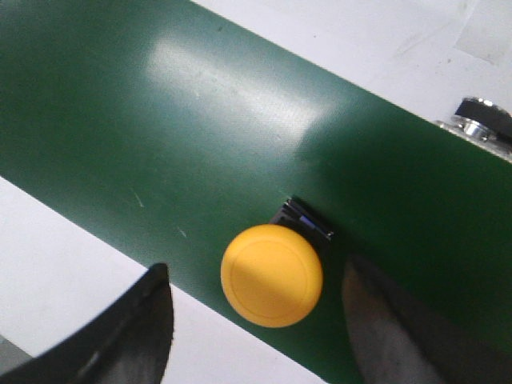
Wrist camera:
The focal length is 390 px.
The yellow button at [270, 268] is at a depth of 150 mm.
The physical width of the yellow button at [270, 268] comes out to 39 mm.
